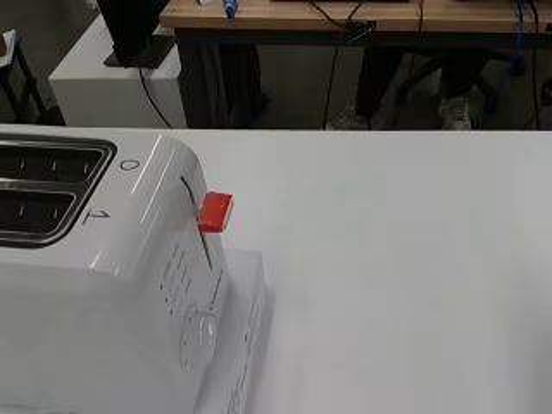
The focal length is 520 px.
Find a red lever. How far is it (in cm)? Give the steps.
Pixel: (216, 213)
Opposite edges: (202, 210), (228, 216)
Apparent span = √((228 - 202)² + (216 - 210)²) = 27 px
Real span ≈ 1.9 cm
Depth = focal length × real span / apparent span = 520 × 1.9 / 27 = 36.6 cm
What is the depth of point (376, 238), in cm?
61.3
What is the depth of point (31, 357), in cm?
34.9
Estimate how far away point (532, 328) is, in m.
0.520
